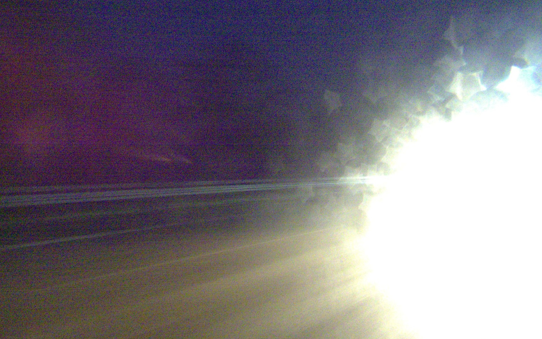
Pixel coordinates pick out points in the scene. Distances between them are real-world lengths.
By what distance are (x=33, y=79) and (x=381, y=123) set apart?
29675 mm

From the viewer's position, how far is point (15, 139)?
40.3ft

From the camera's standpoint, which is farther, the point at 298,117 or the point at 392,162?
the point at 392,162

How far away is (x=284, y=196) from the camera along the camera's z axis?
1472 centimetres

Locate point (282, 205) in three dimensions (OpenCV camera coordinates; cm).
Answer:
(43, 134, 1147)

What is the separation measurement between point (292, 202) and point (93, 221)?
24.0 ft

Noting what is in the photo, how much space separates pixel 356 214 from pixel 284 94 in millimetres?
8770

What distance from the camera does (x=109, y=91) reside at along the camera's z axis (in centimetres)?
1517

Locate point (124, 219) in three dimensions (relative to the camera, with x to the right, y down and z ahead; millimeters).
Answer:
(-4243, 1393, 8599)

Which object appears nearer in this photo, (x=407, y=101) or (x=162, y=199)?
(x=162, y=199)

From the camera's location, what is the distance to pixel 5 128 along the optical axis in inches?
451

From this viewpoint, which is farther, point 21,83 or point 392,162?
point 392,162

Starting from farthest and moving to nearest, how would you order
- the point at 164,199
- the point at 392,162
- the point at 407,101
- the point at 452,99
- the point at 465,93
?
the point at 452,99
the point at 465,93
the point at 392,162
the point at 407,101
the point at 164,199

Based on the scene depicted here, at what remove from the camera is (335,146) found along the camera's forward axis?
34.6 metres

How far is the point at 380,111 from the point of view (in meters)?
29.1

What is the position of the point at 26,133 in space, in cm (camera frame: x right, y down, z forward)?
(-1007, -142, 1219)

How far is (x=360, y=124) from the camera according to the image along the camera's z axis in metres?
32.0

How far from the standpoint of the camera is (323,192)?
54.8ft

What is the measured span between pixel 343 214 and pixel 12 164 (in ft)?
43.8

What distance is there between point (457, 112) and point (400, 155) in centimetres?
1575

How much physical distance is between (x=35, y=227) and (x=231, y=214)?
198 inches

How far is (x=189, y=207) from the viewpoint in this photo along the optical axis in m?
11.3

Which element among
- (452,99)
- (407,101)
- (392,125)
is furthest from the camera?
(452,99)
